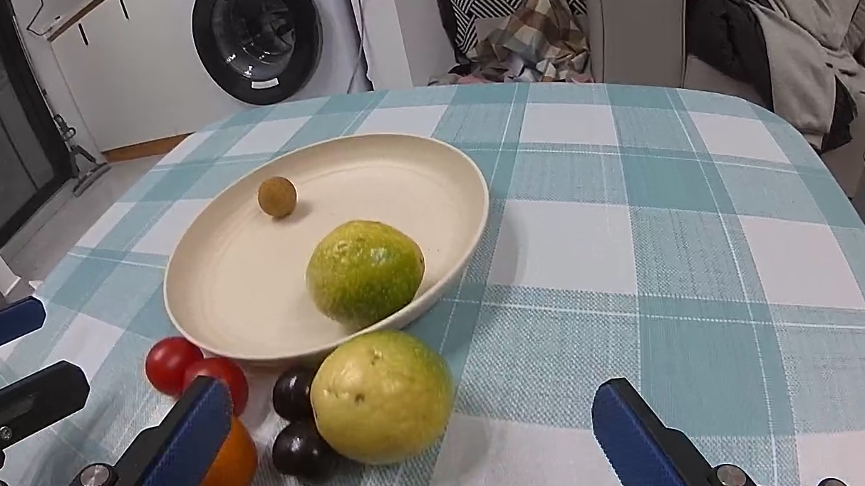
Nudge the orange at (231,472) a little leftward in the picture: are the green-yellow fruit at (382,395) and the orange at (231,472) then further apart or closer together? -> Further apart.
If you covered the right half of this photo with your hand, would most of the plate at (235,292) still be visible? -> Yes.
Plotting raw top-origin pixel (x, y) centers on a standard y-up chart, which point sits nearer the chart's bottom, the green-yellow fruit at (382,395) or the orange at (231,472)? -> The green-yellow fruit.
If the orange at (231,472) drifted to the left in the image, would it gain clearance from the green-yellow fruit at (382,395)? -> Yes.
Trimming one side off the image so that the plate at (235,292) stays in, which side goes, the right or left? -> Right.
